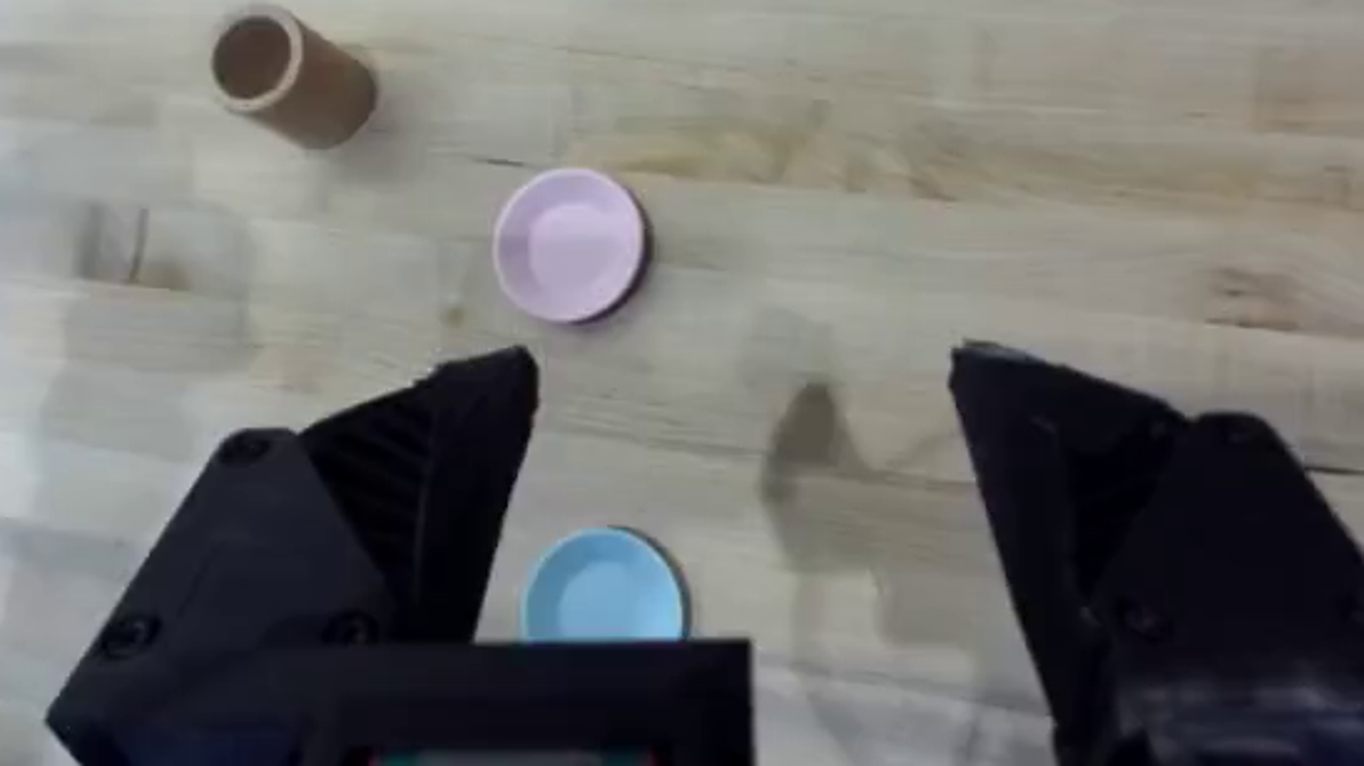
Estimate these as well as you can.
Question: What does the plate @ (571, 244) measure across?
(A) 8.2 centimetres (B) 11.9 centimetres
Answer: A

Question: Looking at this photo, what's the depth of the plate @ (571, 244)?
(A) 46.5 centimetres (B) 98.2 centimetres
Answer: A

